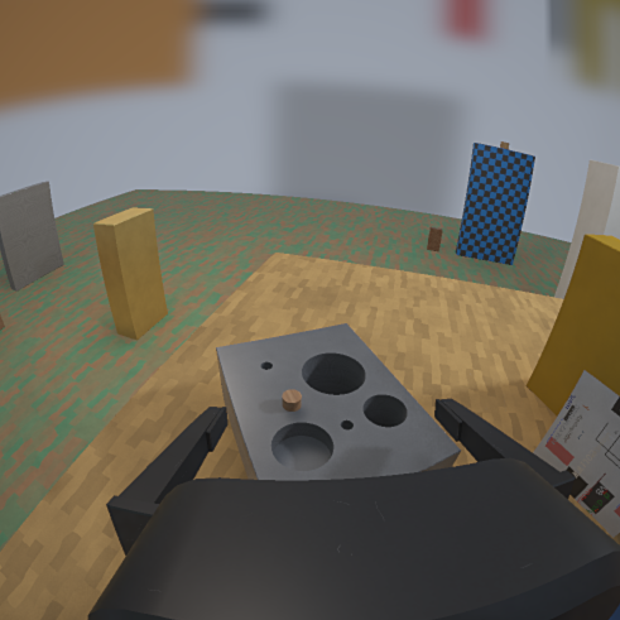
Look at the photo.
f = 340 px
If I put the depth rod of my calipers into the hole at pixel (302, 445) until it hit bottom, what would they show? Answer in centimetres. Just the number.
1.3
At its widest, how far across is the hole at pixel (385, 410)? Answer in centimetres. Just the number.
2.7
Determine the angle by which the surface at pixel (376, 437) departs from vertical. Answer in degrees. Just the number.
90
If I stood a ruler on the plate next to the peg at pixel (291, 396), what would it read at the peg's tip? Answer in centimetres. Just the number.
0.8
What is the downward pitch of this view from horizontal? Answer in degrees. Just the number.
30
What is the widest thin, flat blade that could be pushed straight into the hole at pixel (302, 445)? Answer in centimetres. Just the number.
3.3
